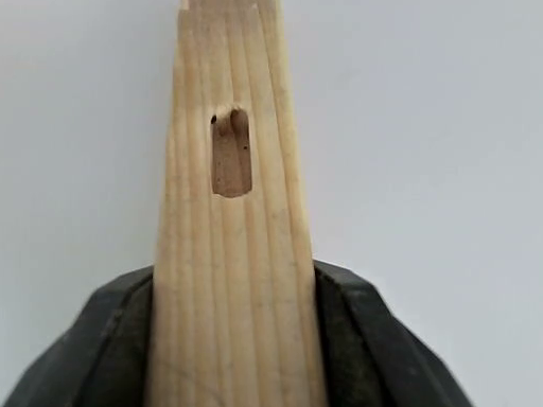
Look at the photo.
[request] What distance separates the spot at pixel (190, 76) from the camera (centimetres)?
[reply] The spot at pixel (190, 76) appears at a camera distance of 10.6 centimetres.
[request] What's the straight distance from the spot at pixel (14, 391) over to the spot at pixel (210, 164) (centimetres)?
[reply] A straight line from the spot at pixel (14, 391) to the spot at pixel (210, 164) would be 6.7 centimetres long.
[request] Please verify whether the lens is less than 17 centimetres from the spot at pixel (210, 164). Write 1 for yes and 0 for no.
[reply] 1
